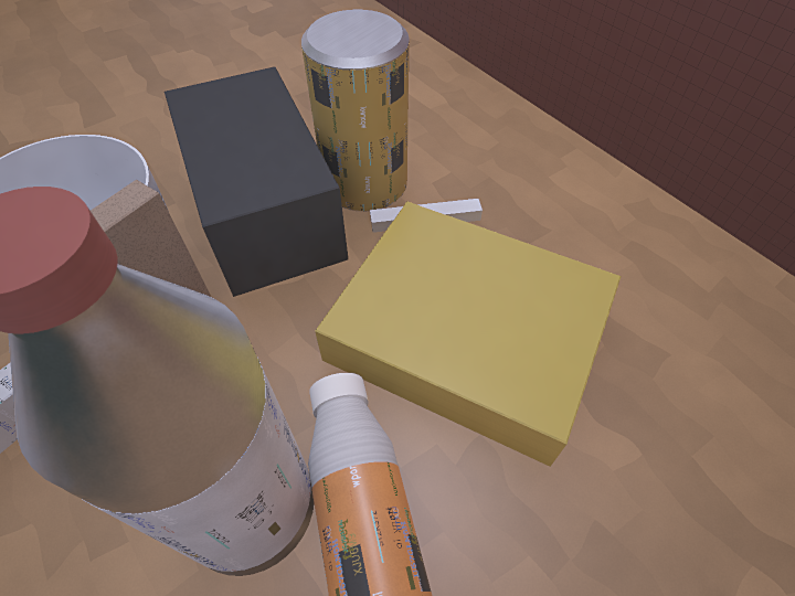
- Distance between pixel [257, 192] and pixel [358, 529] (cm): 19.5
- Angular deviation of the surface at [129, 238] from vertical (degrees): 0
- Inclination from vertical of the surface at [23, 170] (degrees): 1
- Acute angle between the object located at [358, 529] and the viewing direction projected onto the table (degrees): 14
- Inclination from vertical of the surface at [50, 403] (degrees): 27
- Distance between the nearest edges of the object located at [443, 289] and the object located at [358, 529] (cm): 0.9
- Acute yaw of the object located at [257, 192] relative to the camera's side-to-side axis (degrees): 67
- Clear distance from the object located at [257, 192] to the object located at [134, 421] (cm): 10.3
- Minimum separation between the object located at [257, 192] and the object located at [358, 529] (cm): 9.9
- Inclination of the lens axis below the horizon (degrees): 54
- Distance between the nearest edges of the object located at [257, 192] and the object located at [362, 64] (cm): 0.6
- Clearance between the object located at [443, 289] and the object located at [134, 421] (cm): 5.5
